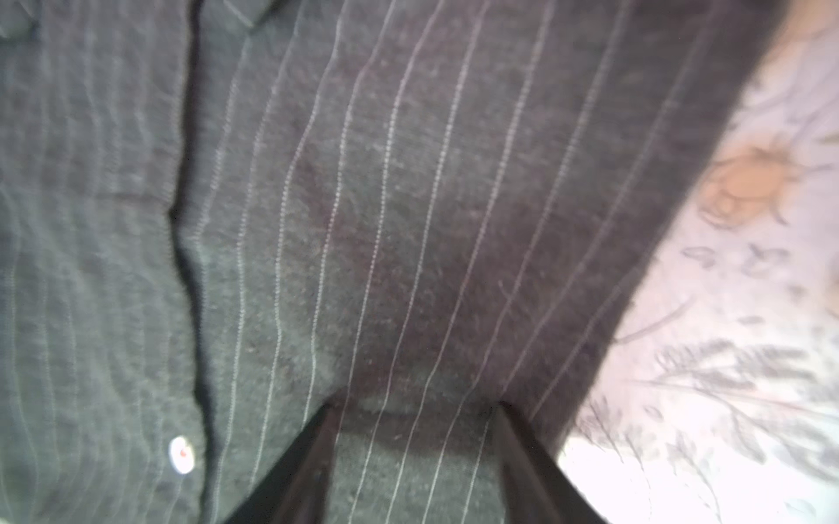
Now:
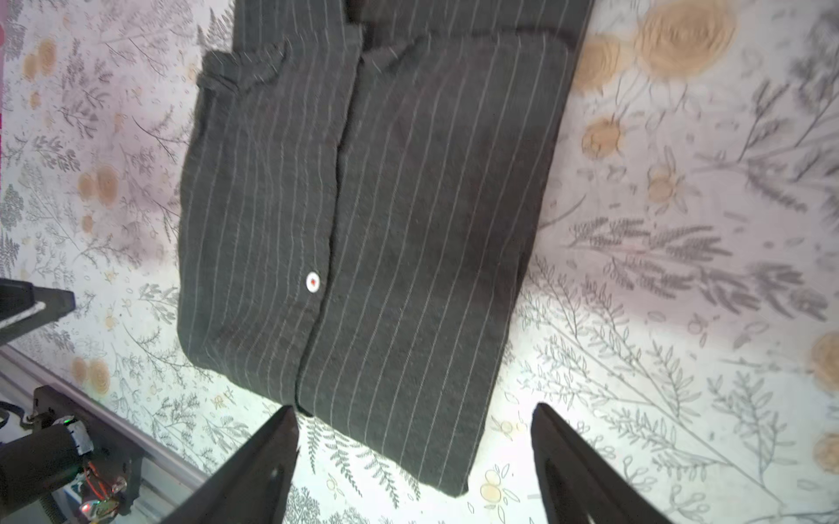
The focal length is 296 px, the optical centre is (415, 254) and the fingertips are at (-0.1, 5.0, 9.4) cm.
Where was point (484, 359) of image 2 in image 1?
out of view
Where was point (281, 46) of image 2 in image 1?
out of view
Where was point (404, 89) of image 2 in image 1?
[316, 71]
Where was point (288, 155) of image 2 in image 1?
[78, 217]
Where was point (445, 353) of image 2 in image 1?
out of view
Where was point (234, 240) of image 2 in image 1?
[39, 351]
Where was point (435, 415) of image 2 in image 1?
out of view
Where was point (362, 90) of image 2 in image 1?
[214, 69]
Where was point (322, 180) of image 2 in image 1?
[154, 280]
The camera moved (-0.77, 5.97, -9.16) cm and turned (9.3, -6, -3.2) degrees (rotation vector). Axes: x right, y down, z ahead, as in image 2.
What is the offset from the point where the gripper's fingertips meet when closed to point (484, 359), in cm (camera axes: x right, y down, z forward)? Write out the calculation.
Same point in image 1: out of view, so can't triangulate
Depth ≈ 16.8 cm
Right of the camera ≈ 3.9 cm
Down from the camera ≈ 5.6 cm
Offset = (right, down, depth) − fingertips = (3.9, 5.6, 16.8) − (-0.1, 5.0, 9.4) = (4.0, 0.6, 7.4) cm
Between the fingers? no
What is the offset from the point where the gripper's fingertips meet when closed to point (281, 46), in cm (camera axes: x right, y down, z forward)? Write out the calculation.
Same point in image 1: out of view, so can't triangulate
Depth ≈ 20.0 cm
Right of the camera ≈ -9.1 cm
Down from the camera ≈ -13.3 cm
Offset = (right, down, depth) − fingertips = (-9.1, -13.3, 20.0) − (-0.1, 5.0, 9.4) = (-9.0, -18.3, 10.6) cm
Between the fingers? no
